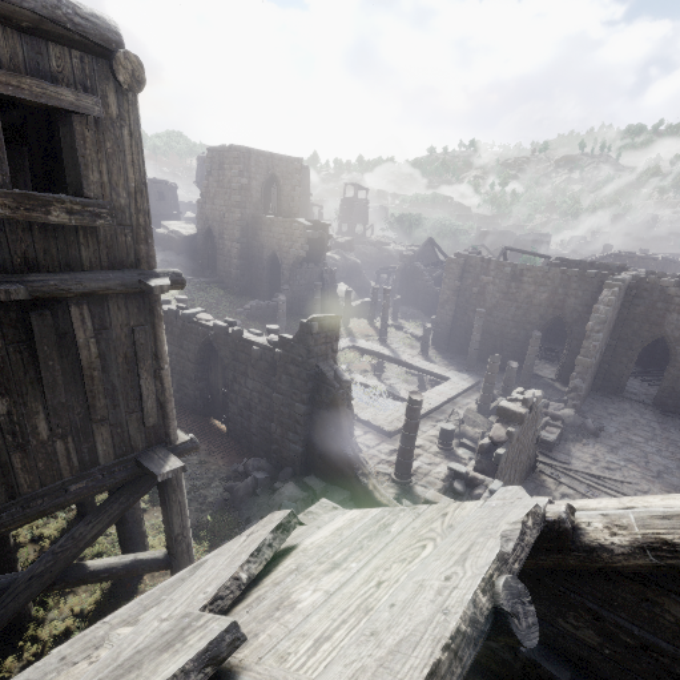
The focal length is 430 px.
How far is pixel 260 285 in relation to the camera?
33.7m

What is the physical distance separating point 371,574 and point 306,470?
37.2 ft

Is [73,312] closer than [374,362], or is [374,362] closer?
[73,312]

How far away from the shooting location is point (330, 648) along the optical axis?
1791 millimetres

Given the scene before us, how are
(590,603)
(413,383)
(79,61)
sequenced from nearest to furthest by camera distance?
1. (590,603)
2. (79,61)
3. (413,383)

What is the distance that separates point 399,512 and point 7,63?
5841 mm

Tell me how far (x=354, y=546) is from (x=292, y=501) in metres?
9.49

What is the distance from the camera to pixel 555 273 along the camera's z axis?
25.9m

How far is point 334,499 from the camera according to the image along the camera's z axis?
39.4 ft

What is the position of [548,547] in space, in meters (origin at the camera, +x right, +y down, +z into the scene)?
(1.26, 1.26, 2.48)

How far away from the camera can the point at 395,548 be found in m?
2.58

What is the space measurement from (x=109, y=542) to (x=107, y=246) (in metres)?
7.98

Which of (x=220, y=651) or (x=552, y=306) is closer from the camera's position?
(x=220, y=651)

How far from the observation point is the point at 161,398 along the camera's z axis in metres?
6.73

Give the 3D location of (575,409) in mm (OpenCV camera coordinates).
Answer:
(11592, 3440, 20537)

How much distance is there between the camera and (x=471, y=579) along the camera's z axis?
1.77 meters

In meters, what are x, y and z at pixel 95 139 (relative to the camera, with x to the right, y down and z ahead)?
(-2.91, -2.37, 5.29)

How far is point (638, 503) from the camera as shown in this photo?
238 cm

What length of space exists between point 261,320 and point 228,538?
65.3 feet

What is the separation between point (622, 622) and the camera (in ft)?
8.04

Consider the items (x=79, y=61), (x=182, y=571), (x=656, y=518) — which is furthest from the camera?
(x=79, y=61)

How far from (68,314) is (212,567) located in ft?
13.4

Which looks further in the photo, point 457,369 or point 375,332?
point 375,332
